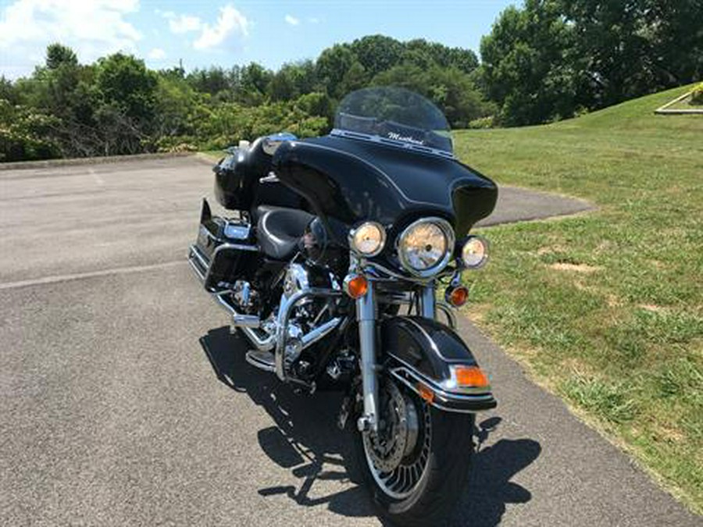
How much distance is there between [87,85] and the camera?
27.9 m

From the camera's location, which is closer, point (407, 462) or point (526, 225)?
point (407, 462)

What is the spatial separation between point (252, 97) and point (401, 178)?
4931cm

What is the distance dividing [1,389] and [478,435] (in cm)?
288

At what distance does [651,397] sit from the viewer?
3791 mm

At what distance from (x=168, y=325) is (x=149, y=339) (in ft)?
0.93

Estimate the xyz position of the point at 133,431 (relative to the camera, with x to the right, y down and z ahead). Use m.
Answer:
(-1.18, 0.91, 3.46)

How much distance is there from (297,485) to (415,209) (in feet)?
4.64

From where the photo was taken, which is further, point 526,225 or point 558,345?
point 526,225

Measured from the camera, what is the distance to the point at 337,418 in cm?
366

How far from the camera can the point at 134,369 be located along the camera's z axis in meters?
4.22

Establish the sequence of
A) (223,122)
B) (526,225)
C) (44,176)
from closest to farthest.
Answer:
(526,225)
(44,176)
(223,122)

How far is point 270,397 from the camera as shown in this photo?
3.88 meters

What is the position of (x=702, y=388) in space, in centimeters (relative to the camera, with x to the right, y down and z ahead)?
(212, 75, 385)

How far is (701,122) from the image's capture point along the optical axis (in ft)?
65.3

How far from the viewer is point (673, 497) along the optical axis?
2906mm

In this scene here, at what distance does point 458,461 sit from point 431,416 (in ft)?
0.65

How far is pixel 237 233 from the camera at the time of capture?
14.4 feet

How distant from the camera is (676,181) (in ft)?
36.2

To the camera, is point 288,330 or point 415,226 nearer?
point 415,226

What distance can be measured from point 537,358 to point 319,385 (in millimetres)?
1800

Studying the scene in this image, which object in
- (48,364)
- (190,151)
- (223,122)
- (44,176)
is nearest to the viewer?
(48,364)

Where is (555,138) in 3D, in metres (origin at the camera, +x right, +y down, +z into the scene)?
(6.25, -3.82, 19.53)
